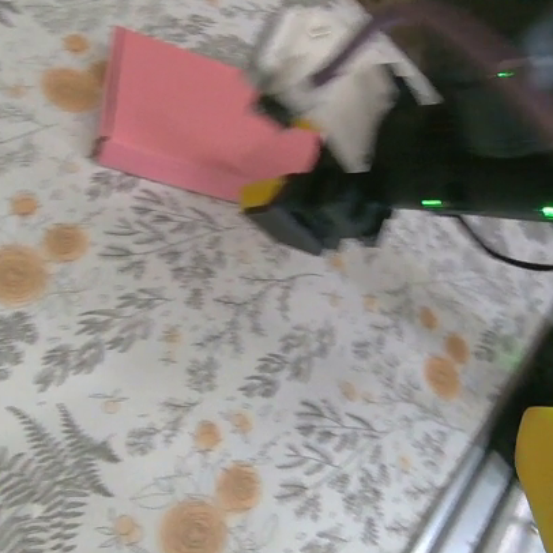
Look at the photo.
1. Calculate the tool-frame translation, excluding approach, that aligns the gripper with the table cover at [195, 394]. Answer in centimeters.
left by 3.1 cm, down by 17.3 cm
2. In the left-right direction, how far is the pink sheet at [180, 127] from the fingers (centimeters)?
left by 4.9 cm
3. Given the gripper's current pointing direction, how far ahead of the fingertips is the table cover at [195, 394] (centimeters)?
about 20.6 cm
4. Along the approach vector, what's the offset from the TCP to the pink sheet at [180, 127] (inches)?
about 14.0 in
